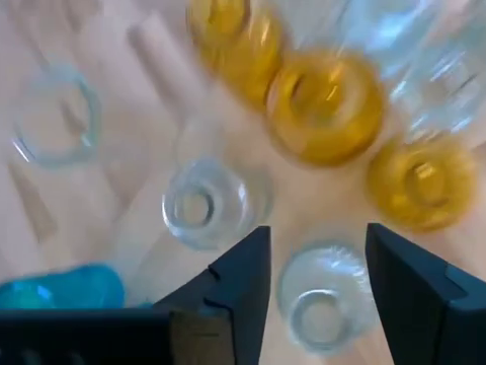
<question>How far left or right of the fingertips is the blue vase @ <85, 288>?
(A) left 17.3 cm (B) right 17.3 cm</question>
<answer>A</answer>
<question>I'm aiming for the yellow vase @ <420, 181>: left or right from here?
(A) right (B) left</question>
<answer>A</answer>
<question>The blue vase @ <85, 288>: how far above or below the gripper axis, as the wrist camera sees it?
(A) down 11.4 cm (B) up 11.4 cm</question>
<answer>A</answer>
<question>Along the tool's pointing axis, how far past the tip is the yellow vase @ <420, 181>?
(A) 19.0 cm (B) 3.2 cm (C) 10.5 cm (D) 5.8 cm</question>
<answer>D</answer>
